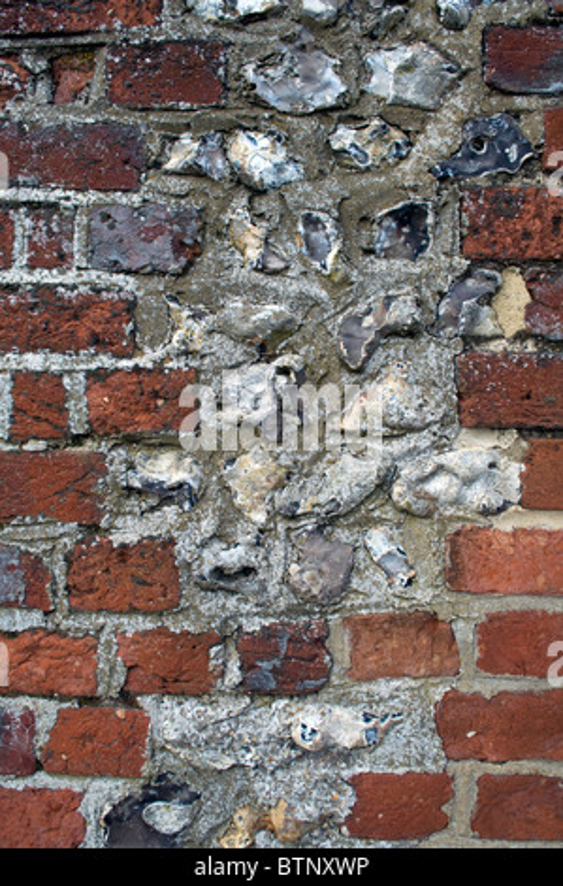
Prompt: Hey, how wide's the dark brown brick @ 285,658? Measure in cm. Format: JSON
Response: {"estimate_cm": 8.7}

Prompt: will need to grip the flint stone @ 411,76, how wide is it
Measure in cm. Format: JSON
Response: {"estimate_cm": 8.4}

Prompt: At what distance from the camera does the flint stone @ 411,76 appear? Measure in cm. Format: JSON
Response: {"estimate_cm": 84.6}

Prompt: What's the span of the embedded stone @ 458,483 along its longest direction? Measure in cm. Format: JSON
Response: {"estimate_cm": 12.7}

